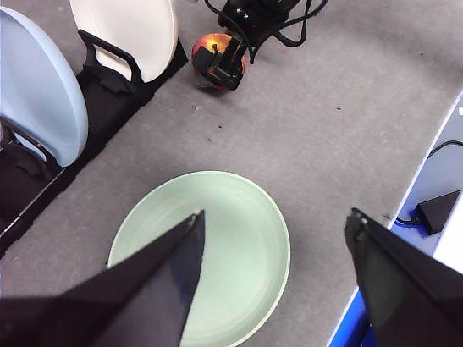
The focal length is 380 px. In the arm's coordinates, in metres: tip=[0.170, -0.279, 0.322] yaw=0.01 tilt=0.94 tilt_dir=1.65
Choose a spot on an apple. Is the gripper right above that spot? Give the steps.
Apple: at (207, 42)
Spot straight below the gripper: (307, 337)
Error right in the picture ~ -0.116 m
Error up in the picture ~ 0.359 m
Picture right, in the arm's axes = (cos(yaw), sin(yaw)) = (cos(0.01), sin(0.01)) = (1.000, 0.010)
Picture up, in the arm's axes = (-sin(yaw), cos(yaw)) = (-0.010, 1.000)
Move = error right * picture right + error up * picture up = -0.116 * (1.000, 0.010) + 0.359 * (-0.010, 1.000) = (-0.120, 0.358) m
Target = tip + move = (0.170, -0.279) + (-0.120, 0.358) = (0.050, 0.079) m
Length of the move = sqrt((-0.120)**2 + 0.358**2) = 0.378 m
Lined up (within 0.02 m)? 0.378 >= 0.02, so no
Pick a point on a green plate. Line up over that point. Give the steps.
Green plate: at (241, 258)
Spot straight below the gripper: (307, 337)
Error right in the picture ~ -0.069 m
Error up in the picture ~ 0.081 m
Picture right, in the arm's axes = (cos(yaw), sin(yaw)) = (cos(0.01), sin(0.01)) = (1.000, 0.010)
Picture up, in the arm's axes = (-sin(yaw), cos(yaw)) = (-0.010, 1.000)
Move = error right * picture right + error up * picture up = -0.069 * (1.000, 0.010) + 0.081 * (-0.010, 1.000) = (-0.070, 0.080) m
Target = tip + move = (0.170, -0.279) + (-0.070, 0.080) = (0.100, -0.199) m
Length of the move = sqrt((-0.070)**2 + 0.080**2) = 0.106 m
Lined up before the move (within 0.02 m)? 0.106 >= 0.02, so no
